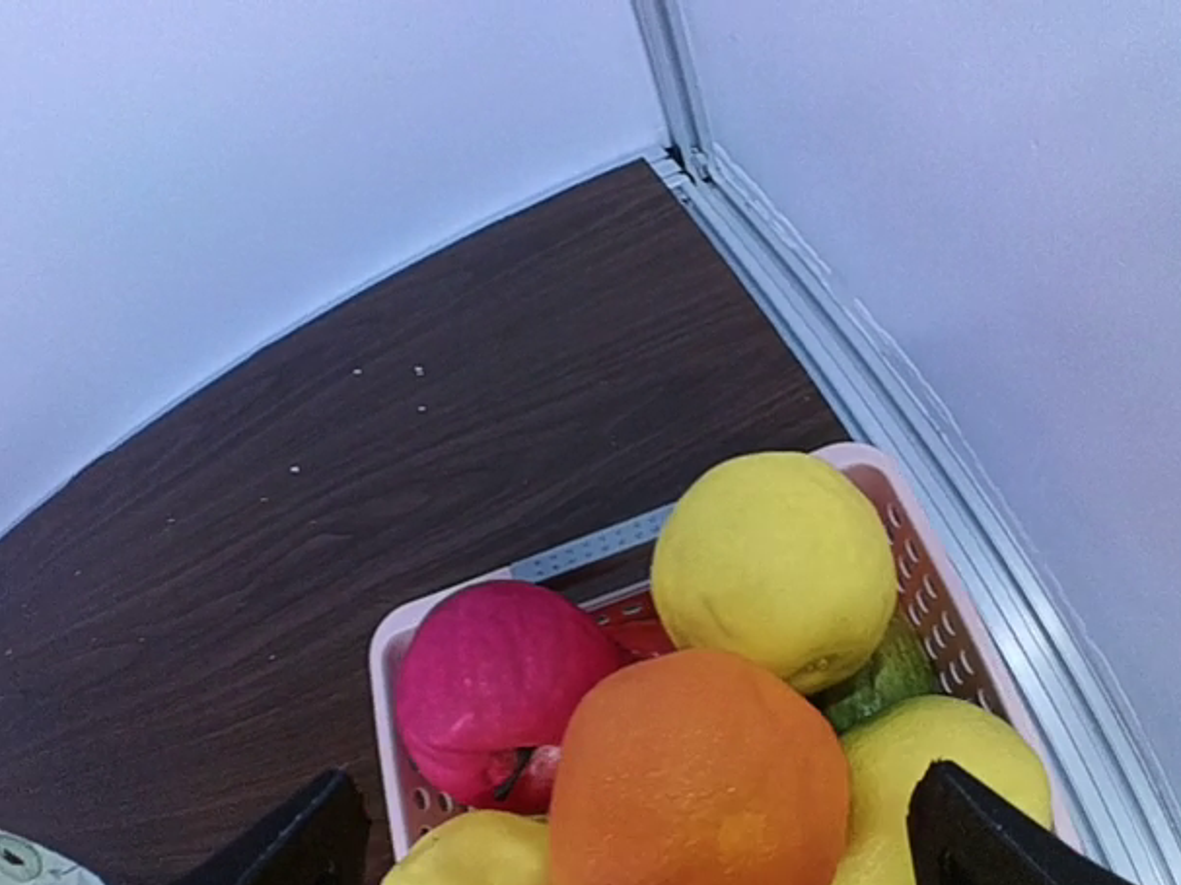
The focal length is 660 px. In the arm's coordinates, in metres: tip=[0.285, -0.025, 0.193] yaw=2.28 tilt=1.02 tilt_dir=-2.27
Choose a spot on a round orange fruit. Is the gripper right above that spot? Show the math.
Round orange fruit: at (699, 808)
Spot straight below the gripper: (675, 822)
Offset right in the picture ~ 0.005 m
Offset up in the picture ~ 0.002 m
Picture right, in the arm's axes = (cos(yaw), sin(yaw)) = (cos(2.28), sin(2.28)) = (-0.651, 0.759)
Picture up, in the arm's axes = (-sin(yaw), cos(yaw)) = (-0.759, -0.651)
Move = offset right * picture right + offset up * picture up = 0.005 * (-0.651, 0.759) + 0.002 * (-0.759, -0.651) = (-0.005, 0.002) m
Target = tip + move = (0.285, -0.025) + (-0.005, 0.002) = (0.280, -0.023) m
Length of the move = sqrt((-0.005)**2 + 0.002**2) = 0.005 m
Lined up (within 0.02 m)? 0.005 < 0.02, so yes
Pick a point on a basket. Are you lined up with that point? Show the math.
Basket: at (936, 603)
Spot straight below the gripper: (675, 822)
Offset right in the picture ~ 0.075 m
Offset up in the picture ~ 0.067 m
Picture right, in the arm's axes = (cos(yaw), sin(yaw)) = (cos(2.28), sin(2.28)) = (-0.651, 0.759)
Picture up, in the arm's axes = (-sin(yaw), cos(yaw)) = (-0.759, -0.651)
Move = offset right * picture right + offset up * picture up = 0.075 * (-0.651, 0.759) + 0.067 * (-0.759, -0.651) = (-0.100, 0.013) m
Target = tip + move = (0.285, -0.025) + (-0.100, 0.013) = (0.185, -0.012) m
Length of the move = sqrt((-0.100)**2 + 0.013**2) = 0.101 m
Lined up (within 0.02 m)? 0.101 >= 0.02, so no
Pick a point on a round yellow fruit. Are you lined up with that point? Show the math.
Round yellow fruit: at (473, 876)
Spot straight below the gripper: (675, 822)
Offset right in the picture ~ -0.061 m
Offset up in the picture ~ -0.014 m
Picture right, in the arm's axes = (cos(yaw), sin(yaw)) = (cos(2.28), sin(2.28)) = (-0.651, 0.759)
Picture up, in the arm's axes = (-sin(yaw), cos(yaw)) = (-0.759, -0.651)
Move = offset right * picture right + offset up * picture up = -0.061 * (-0.651, 0.759) + (-0.014) * (-0.759, -0.651) = (0.050, -0.037) m
Target = tip + move = (0.285, -0.025) + (0.050, -0.037) = (0.335, -0.062) m
Length of the move = sqrt(0.050**2 + (-0.037)**2) = 0.062 m
Lined up (within 0.02 m)? 0.062 >= 0.02, so no
